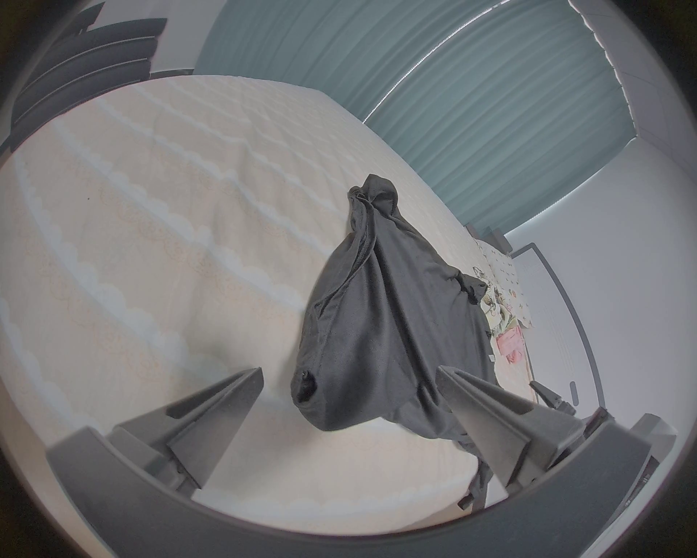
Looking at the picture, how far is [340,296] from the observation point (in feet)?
0.603

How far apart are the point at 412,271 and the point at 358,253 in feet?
0.390

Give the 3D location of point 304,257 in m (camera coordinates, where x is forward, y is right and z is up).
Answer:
(0.182, -0.043, 0.022)

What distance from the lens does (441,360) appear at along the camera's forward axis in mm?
238

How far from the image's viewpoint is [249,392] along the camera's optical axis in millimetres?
79

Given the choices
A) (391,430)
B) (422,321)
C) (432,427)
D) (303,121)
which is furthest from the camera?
(303,121)

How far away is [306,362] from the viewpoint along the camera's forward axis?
125 millimetres

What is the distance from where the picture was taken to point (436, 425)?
0.174 metres

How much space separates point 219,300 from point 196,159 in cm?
16.2

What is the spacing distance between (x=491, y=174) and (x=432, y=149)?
1.862 ft

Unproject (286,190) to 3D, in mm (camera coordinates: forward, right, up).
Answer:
(211, -76, 109)

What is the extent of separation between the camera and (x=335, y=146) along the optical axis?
388 mm

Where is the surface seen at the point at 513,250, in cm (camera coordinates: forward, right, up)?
(139.1, 154.7, 27.3)

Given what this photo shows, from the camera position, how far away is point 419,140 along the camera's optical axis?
1.181 metres

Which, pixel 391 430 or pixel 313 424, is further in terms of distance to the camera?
pixel 391 430

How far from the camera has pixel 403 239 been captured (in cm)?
33.7

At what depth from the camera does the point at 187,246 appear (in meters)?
0.113

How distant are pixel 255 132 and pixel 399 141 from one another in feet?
4.590

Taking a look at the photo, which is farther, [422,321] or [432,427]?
[422,321]

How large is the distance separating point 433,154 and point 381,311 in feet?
5.175

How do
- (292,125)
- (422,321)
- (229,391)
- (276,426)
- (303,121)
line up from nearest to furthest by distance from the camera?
(229,391), (276,426), (422,321), (292,125), (303,121)

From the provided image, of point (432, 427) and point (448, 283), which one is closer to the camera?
point (432, 427)

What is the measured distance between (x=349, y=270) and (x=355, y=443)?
16.5cm
